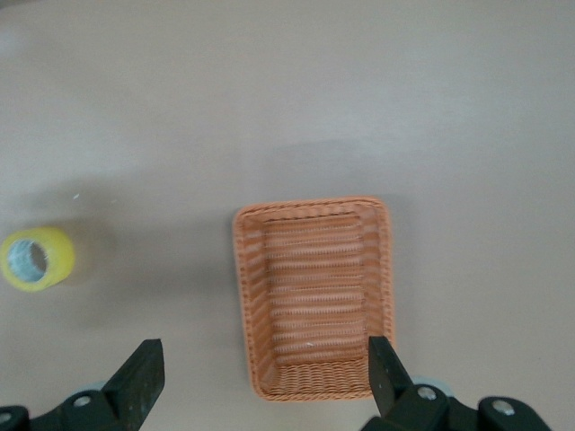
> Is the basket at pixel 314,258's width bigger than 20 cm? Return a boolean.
True
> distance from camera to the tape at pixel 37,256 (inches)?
About 25.1 in.
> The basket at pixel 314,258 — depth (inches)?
About 23.8 in.
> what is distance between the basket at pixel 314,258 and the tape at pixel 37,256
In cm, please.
About 51.3 cm.
